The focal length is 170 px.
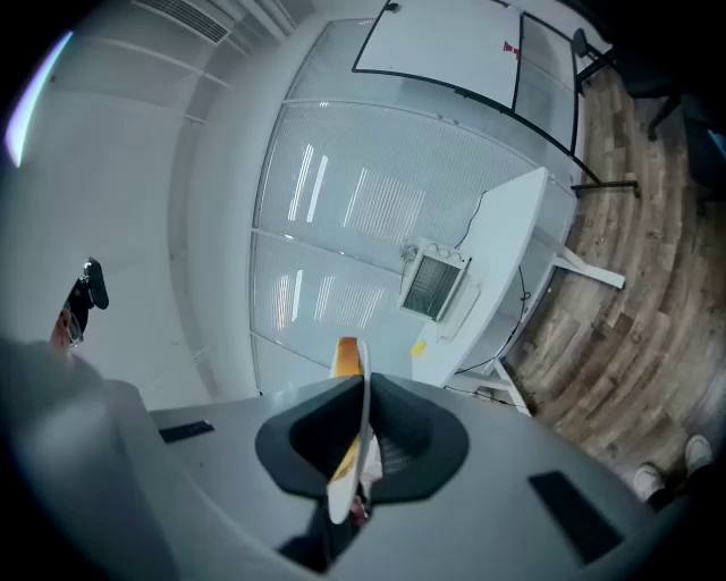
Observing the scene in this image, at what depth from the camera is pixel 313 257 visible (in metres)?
1.269

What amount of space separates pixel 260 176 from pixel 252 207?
266mm

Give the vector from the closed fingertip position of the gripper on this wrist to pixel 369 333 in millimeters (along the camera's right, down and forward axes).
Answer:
(41, 295, 1270)

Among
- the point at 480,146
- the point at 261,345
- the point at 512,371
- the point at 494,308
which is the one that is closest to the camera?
the point at 494,308

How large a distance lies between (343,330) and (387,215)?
970mm

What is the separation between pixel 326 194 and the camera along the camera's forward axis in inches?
43.42

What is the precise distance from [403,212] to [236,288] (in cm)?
173.3

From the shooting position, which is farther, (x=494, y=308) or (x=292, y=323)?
(x=292, y=323)

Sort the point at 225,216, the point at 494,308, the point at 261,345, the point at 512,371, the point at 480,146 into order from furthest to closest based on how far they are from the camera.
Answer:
the point at 261,345 > the point at 225,216 > the point at 512,371 > the point at 480,146 > the point at 494,308

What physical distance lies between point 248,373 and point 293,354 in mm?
1089

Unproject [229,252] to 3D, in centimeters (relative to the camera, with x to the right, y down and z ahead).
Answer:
(-133.9, -37.7, 141.8)

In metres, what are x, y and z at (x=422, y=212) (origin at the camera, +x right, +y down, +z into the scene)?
(0.368, -0.499, 1.015)

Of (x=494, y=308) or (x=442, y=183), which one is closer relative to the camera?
(x=494, y=308)

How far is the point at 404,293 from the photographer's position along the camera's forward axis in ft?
3.021

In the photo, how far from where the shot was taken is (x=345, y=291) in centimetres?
130.2

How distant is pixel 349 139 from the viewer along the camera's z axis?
3.093ft

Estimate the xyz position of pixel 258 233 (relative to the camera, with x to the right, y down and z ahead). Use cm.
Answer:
(-92.6, -49.6, 130.3)

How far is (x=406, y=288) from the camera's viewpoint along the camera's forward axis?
2.978 ft

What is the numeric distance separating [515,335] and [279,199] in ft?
7.135

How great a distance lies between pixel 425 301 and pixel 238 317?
6.343 ft

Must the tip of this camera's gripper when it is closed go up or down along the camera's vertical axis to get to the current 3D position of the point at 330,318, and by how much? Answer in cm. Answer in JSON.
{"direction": "down", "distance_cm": 18.1}

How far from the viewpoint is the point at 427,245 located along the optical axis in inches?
31.49

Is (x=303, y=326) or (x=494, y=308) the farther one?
(x=303, y=326)

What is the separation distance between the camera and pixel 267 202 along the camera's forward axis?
1.211 meters

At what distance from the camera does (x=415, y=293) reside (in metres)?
1.158

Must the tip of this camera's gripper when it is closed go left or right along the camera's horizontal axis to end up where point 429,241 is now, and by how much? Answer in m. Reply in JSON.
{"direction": "right", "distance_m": 0.321}

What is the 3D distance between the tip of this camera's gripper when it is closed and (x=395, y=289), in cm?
113.4
